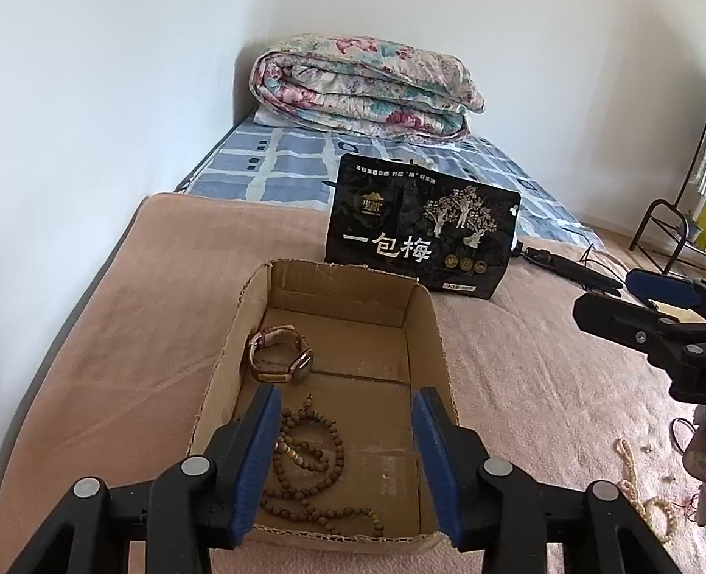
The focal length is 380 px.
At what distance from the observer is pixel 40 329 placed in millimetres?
281

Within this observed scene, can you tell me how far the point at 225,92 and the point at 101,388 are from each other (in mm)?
885

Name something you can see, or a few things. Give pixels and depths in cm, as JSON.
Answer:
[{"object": "wooden beads", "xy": [310, 464], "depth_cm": 26.1}, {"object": "watch", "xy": [279, 357], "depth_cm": 34.6}, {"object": "cardboard box", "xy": [436, 357], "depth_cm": 31.4}]

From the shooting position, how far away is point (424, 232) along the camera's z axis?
459 mm

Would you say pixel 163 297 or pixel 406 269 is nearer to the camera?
pixel 163 297

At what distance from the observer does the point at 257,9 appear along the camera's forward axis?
997 mm

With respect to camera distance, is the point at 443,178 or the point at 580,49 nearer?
the point at 443,178

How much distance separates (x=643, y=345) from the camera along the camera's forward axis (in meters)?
0.123

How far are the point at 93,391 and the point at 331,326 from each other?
0.251 meters

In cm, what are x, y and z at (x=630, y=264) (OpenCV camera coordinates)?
(148.1, -13.3, 160.4)

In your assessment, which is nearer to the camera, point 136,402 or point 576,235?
point 136,402

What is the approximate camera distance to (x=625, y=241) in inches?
74.08

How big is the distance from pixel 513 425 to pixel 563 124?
1831 mm

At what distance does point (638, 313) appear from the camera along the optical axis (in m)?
0.129

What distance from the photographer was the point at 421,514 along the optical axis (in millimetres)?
241

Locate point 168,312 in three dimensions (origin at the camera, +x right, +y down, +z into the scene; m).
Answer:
(-0.199, 0.026, 0.371)

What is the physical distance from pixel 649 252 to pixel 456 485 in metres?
2.480

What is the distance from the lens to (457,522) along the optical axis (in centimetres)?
6.8
